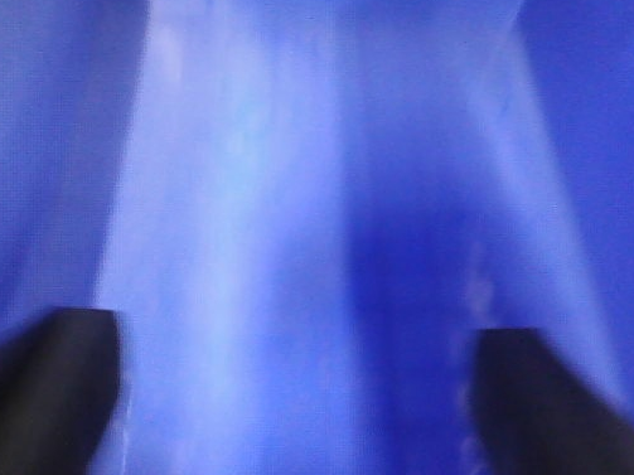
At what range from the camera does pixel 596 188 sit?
355 mm

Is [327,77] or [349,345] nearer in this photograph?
[349,345]

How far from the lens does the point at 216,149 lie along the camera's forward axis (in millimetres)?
386

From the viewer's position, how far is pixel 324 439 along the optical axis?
300 mm

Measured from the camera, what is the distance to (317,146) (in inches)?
15.55

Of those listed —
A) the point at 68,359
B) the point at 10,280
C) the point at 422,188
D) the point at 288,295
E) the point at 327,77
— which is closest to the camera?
the point at 68,359

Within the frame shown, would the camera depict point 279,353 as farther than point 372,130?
No

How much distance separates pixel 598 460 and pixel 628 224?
0.280 metres

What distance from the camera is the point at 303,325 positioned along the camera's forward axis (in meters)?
0.330

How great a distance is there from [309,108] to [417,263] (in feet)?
0.426

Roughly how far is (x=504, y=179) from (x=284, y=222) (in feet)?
0.463

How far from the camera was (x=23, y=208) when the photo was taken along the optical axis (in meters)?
0.314

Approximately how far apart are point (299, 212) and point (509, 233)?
0.124 meters

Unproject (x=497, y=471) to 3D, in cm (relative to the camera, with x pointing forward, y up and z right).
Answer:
(10.1, -3.7, 2.8)

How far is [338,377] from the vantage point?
1.039 feet

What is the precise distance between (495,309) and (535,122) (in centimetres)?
14.4

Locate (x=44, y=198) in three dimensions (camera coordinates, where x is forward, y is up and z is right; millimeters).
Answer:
(341, 22, -151)

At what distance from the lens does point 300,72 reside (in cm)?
42.8

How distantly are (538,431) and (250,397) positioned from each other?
23.5 cm

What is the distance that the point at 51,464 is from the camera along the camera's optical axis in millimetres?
80

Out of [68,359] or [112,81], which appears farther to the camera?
[112,81]

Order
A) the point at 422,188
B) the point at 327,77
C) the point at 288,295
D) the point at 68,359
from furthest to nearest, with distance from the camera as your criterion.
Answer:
1. the point at 327,77
2. the point at 422,188
3. the point at 288,295
4. the point at 68,359

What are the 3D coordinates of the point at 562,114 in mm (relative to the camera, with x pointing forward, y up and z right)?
(395, 77, 153)
